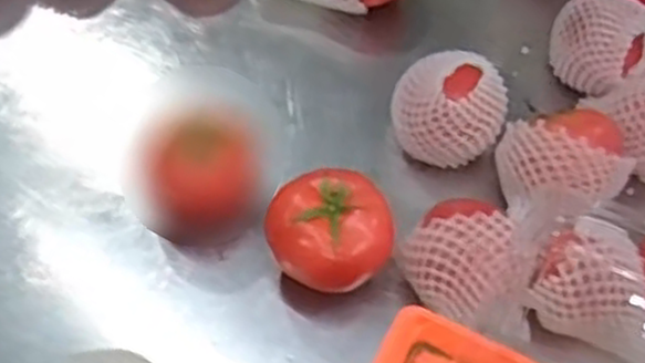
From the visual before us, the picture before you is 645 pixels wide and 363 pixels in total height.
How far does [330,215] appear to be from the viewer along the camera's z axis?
1.895ft

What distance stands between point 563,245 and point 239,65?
31.5cm

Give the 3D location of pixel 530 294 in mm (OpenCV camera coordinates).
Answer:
(139, 76, 583)

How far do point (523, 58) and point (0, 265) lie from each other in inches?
18.03

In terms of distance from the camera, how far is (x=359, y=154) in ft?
2.263

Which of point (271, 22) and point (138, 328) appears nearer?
point (138, 328)

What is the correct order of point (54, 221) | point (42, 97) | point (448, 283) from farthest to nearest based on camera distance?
1. point (42, 97)
2. point (54, 221)
3. point (448, 283)

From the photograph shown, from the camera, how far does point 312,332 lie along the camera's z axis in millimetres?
606

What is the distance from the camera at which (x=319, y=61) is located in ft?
2.425

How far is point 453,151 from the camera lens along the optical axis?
0.654 meters

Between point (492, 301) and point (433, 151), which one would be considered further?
point (433, 151)

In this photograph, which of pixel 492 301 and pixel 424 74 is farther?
pixel 424 74

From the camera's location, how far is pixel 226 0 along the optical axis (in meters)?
0.772

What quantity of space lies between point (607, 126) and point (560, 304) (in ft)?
0.445

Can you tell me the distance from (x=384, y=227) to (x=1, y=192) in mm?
296

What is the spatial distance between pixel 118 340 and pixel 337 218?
0.565 ft

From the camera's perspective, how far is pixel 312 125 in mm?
701

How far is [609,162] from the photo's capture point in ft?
1.982

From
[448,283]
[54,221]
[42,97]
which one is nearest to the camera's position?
[448,283]

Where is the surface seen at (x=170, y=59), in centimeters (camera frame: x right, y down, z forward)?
(-13.0, -10.5, 73.1)

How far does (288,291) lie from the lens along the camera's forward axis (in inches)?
24.51

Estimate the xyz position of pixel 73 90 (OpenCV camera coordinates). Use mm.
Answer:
(-207, -76, 709)

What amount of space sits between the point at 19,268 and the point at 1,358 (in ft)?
0.218
